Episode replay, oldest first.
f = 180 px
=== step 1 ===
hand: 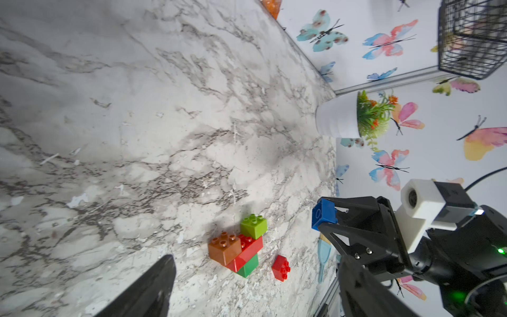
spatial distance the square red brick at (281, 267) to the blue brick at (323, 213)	0.20 m.
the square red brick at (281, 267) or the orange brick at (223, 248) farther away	The square red brick.
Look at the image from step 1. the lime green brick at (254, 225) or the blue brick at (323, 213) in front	The blue brick.
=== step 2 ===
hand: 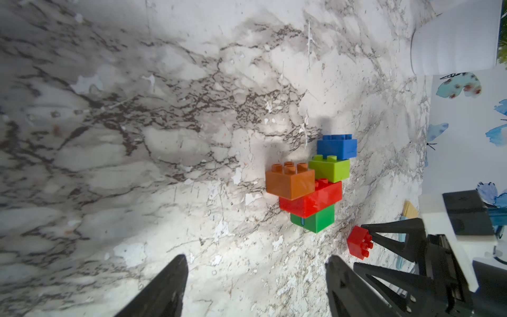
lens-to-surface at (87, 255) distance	0.10 m.
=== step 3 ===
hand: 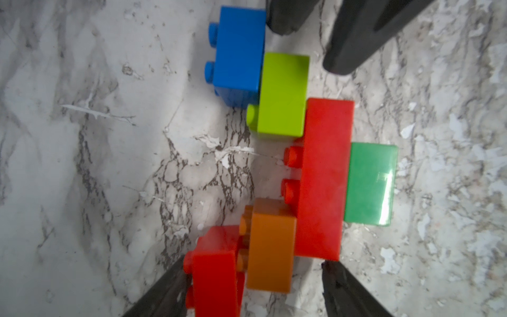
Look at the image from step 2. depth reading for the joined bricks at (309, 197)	0.16 m.
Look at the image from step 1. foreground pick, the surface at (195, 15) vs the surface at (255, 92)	The surface at (195, 15).
